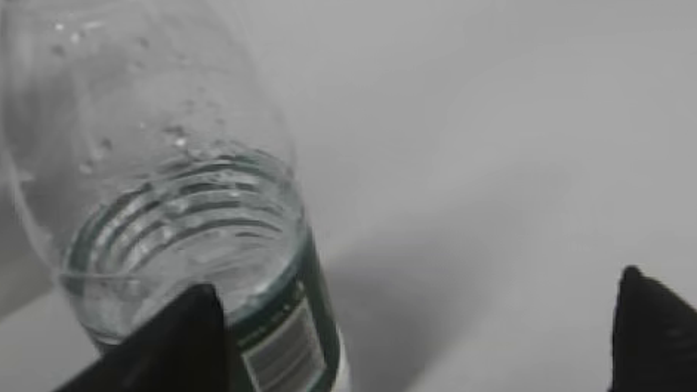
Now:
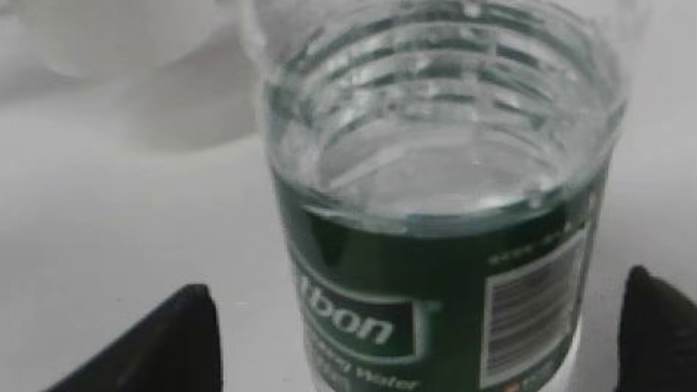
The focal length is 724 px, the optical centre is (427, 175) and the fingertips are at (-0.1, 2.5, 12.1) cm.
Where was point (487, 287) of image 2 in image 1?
[244, 360]
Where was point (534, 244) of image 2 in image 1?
[266, 325]
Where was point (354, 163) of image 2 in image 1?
[145, 296]
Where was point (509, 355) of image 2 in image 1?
out of view
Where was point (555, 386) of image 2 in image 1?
out of view
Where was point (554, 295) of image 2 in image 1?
[299, 348]
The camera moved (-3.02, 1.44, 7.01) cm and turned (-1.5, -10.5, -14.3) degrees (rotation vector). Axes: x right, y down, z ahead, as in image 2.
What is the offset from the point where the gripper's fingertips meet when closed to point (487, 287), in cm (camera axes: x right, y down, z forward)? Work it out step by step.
Match in image 1: (244, 360)
Lens distortion: small
With the camera's turn undone = (244, 360) rotated by (1.5, 10.5, 14.3) degrees = (344, 302)
Parallax in x = 344 - 487 = -143 px
Pixels from centre = 344 - 427 = -83 px
Depth = (focal length * move right - pixels from centre * move ahead) / parallax = (724 * (-3.02) - (-83) * 7.01) / (-143) = (-2186.48 - (-581.83)) / (-143) = -1604.65 / (-143) = 11.2 cm
Right of the camera = (x - centre x) * depth / focal length = (487 - 427) * 11.2 / 724 = 0.9 cm
Down from the camera = (y - centre y) * depth / focal length = (287 - 175) * 11.2 / 724 = 1.7 cm
From the fingertips = (right, down, depth) - fingertips = (0.9, 1.7, 11.2) - (-0.1, 2.5, 12.1) = (1.0, -0.8, -0.9) cm
If I closed now, would that point be between the fingertips? maybe
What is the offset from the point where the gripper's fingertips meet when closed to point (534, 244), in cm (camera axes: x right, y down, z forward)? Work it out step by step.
Match in image 1: (266, 325)
Lens distortion: small
With the camera's turn undone = (266, 325) rotated by (1.5, 10.5, 14.3) degrees = (372, 275)
Parallax in x = 372 - 534 = -162 px
Pixels from centre = 372 - 427 = -55 px
Depth = (focal length * move right - pixels from centre * move ahead) / parallax = (724 * (-3.02) - (-55) * 7.01) / (-162) = (-2186.48 - (-385.55)) / (-162) = -1800.93 / (-162) = 11.1 cm
Right of the camera = (x - centre x) * depth / focal length = (534 - 427) * 11.1 / 724 = 1.6 cm
Down from the camera = (y - centre y) * depth / focal length = (244 - 175) * 11.1 / 724 = 1.1 cm
From the fingertips = (right, down, depth) - fingertips = (1.6, 1.1, 11.1) - (-0.1, 2.5, 12.1) = (1.7, -1.4, -1.0) cm
If I closed now, would that point be between the fingertips? maybe
